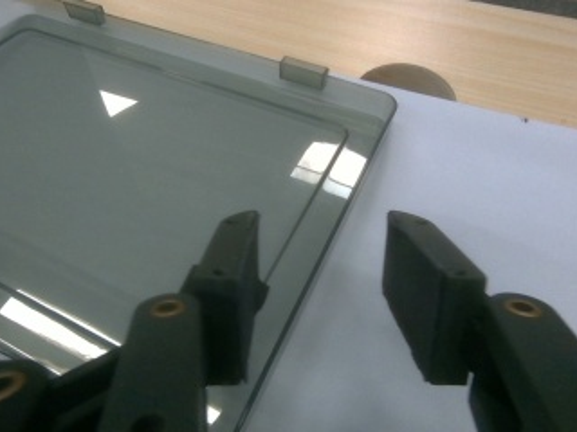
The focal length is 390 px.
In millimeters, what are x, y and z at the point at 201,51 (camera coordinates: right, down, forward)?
(-40, -75, 177)

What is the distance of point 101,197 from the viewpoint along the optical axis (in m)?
0.148

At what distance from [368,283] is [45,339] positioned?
10.6 centimetres

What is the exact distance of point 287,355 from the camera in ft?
0.400

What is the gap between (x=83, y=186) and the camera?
15.1 cm

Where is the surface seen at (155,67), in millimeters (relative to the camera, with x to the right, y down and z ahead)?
(-60, -67, 176)

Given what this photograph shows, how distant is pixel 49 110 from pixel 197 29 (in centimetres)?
9.7

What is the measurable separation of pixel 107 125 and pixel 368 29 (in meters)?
0.146

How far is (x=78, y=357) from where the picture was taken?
0.120 meters

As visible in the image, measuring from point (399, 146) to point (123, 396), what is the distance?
0.437 ft

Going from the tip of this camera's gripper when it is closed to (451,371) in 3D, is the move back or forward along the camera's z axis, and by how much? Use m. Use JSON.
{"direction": "back", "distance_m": 0.038}

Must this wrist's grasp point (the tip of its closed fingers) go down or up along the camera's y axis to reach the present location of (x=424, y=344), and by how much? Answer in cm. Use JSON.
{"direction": "down", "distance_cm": 1.9}

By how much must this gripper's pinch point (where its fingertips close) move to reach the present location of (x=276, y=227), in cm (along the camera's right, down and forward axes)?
(-1.3, -0.2, 2.7)

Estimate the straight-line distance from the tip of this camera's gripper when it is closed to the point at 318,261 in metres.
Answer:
0.024

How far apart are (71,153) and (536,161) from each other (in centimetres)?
18.2

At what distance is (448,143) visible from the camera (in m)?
0.153

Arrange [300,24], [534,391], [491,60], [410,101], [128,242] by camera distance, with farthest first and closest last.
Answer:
[300,24]
[491,60]
[410,101]
[128,242]
[534,391]

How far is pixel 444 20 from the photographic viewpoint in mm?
214

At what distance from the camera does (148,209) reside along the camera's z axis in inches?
5.68

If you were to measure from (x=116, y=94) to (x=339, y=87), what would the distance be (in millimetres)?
98

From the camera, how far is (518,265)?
0.426ft

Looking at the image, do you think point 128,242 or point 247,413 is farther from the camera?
point 128,242

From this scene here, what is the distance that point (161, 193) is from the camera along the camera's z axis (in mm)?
147

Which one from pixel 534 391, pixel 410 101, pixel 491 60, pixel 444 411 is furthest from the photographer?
pixel 491 60

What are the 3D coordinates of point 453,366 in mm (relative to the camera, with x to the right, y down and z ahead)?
(31, 29, 74)

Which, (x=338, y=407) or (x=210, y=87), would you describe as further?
(x=210, y=87)

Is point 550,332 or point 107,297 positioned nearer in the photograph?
point 550,332
